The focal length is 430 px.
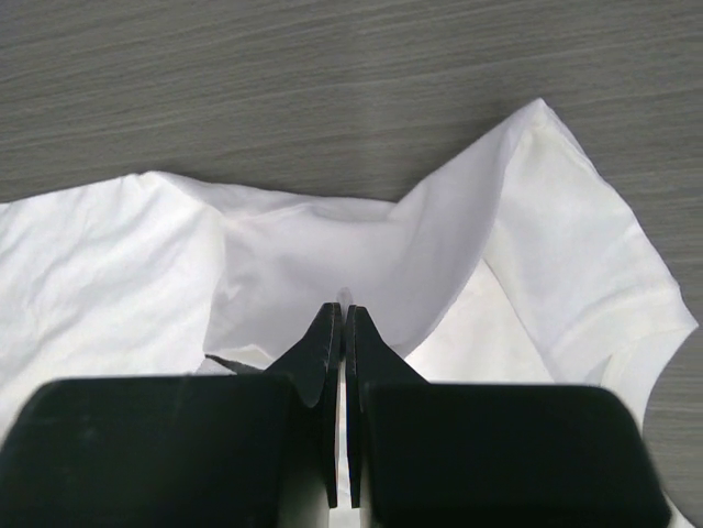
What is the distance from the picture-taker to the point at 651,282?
24.8 cm

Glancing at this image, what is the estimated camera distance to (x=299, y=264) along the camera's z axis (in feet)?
0.96

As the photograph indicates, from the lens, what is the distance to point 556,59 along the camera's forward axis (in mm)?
254

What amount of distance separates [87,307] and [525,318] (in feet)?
1.07

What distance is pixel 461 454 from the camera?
31 millimetres

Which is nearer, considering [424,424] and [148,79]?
[424,424]

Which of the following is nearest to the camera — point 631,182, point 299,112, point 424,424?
point 424,424

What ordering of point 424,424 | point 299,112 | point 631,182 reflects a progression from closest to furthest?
point 424,424 < point 631,182 < point 299,112

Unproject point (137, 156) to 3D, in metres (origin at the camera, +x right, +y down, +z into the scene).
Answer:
(-0.160, -0.079, 0.317)

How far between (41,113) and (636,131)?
419mm

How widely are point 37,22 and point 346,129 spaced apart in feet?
0.84

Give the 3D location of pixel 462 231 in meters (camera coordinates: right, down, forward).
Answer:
(0.066, -0.019, 0.260)

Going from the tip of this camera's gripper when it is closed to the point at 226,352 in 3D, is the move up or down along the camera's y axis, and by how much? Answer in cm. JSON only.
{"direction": "down", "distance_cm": 4.6}

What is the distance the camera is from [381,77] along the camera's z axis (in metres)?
0.28

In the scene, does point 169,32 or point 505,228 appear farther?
point 169,32

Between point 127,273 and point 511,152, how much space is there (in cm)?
28.4

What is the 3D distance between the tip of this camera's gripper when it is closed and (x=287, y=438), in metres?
0.11

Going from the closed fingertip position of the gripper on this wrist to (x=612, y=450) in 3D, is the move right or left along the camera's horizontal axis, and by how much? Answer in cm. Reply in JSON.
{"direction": "right", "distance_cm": 2.2}

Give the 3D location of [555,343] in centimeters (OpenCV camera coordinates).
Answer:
(12.6, 5.0, 26.7)

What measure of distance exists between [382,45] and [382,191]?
0.09 m

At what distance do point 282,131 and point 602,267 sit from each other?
22.1 cm

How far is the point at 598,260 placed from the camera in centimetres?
25.7

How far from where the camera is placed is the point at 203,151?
12.04 inches

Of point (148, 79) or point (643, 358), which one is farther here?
point (148, 79)

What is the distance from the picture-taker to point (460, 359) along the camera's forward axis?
28.1cm

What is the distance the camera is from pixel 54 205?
33.4 cm

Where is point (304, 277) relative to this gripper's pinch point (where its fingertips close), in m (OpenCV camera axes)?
(-0.030, -0.008, 0.143)
